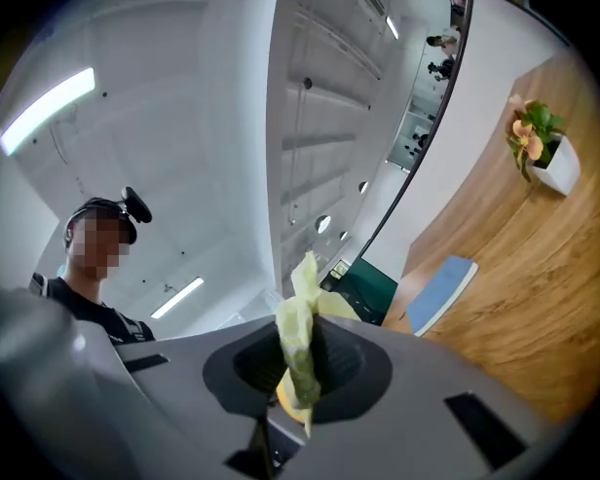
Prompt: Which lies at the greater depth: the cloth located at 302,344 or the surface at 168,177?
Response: The surface at 168,177.

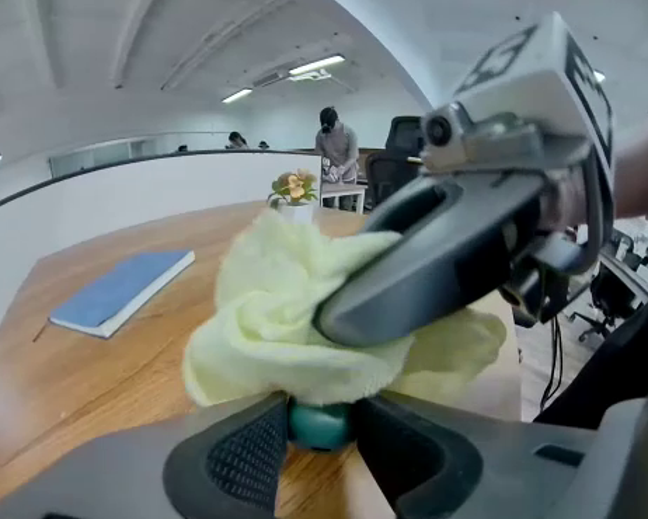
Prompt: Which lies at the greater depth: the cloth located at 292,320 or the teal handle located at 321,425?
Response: The cloth.

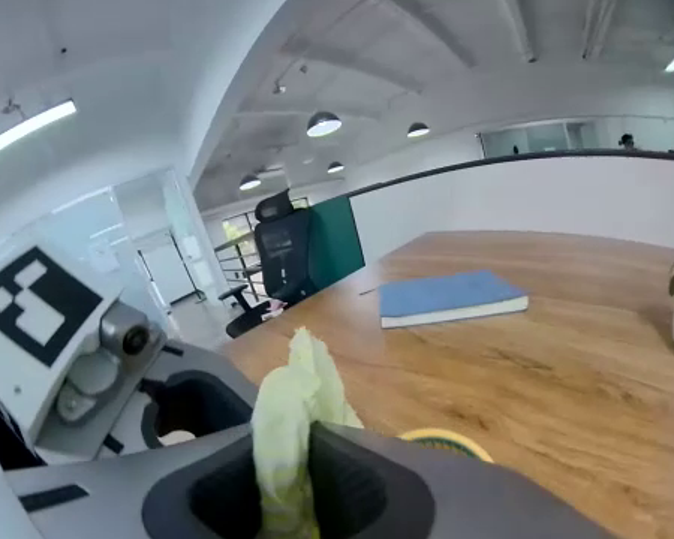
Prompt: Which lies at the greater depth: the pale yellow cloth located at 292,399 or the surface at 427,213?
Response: The surface at 427,213.

